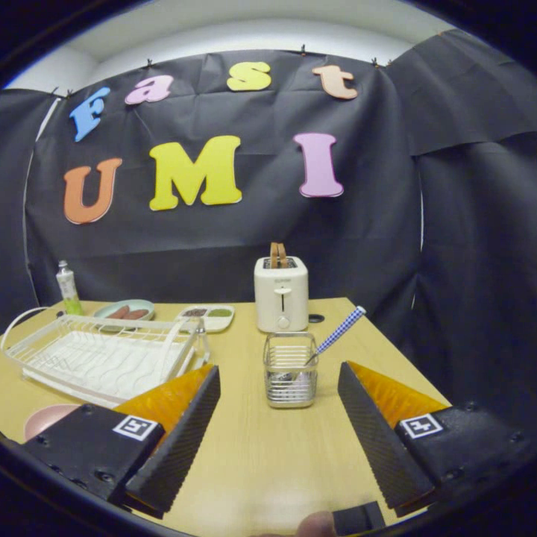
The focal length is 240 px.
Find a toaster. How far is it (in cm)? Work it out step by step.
Pixel: (278, 284)
Edge pixels: (255, 295), (307, 293)
Size in the image = sqrt((307 - 255)^2 + (295 - 293)^2) = 52 px
True size: about 11.6 cm
Depth = focal length * true size / size in the image = 240 * 11.6 / 52 = 53.5 cm
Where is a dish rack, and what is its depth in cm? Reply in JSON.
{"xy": [103, 359], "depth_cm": 35.5}
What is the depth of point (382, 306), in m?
0.925
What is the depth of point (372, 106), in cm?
71.8
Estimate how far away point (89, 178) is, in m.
0.673
